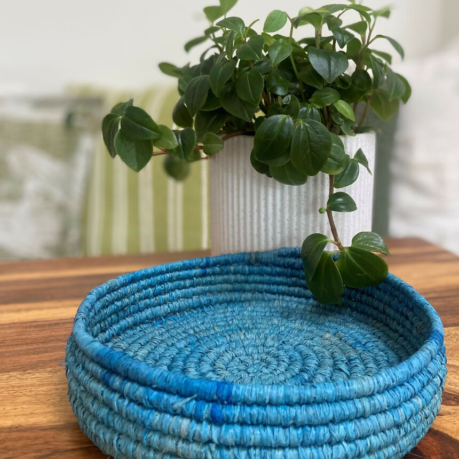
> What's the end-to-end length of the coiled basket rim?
0.220 m
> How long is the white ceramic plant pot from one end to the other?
0.145 m
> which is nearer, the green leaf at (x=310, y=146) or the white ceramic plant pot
The green leaf
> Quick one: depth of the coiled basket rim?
0.471 m
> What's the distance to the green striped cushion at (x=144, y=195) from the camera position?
1.156 m
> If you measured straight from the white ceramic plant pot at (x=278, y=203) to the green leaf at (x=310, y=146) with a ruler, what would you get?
0.105 m
